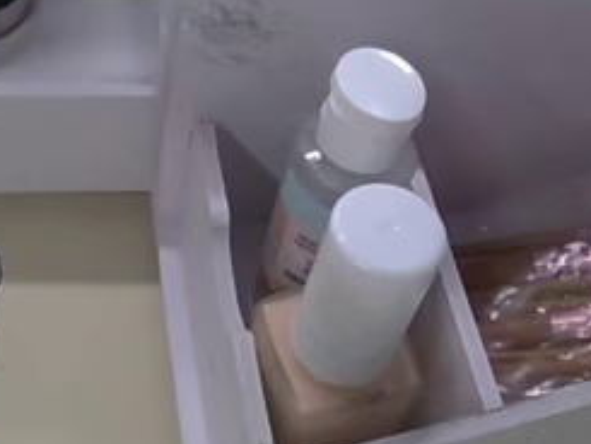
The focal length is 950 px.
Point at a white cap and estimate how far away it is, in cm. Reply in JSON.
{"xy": [384, 247], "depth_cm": 18.7}
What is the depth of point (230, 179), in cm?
28.7
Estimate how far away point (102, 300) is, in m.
0.289
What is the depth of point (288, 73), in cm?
26.2
